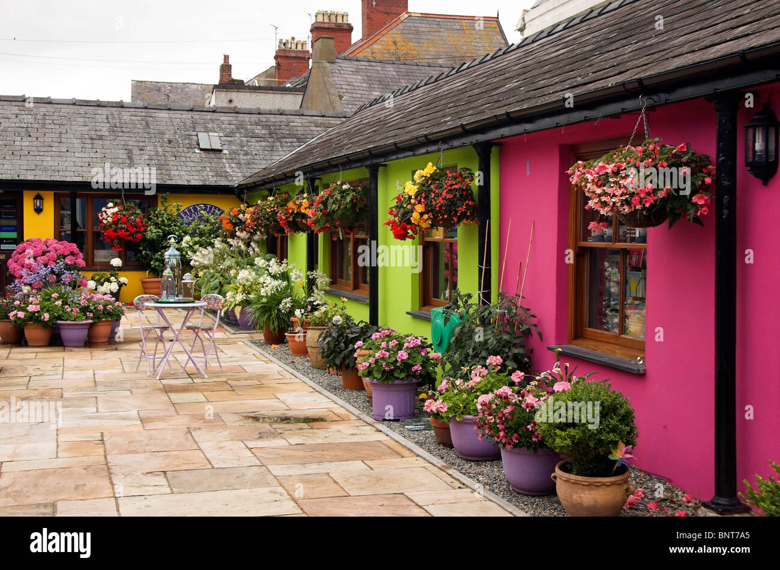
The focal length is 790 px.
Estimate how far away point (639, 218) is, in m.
4.773
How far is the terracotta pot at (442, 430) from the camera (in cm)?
652.3
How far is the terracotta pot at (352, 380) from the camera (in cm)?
892.2
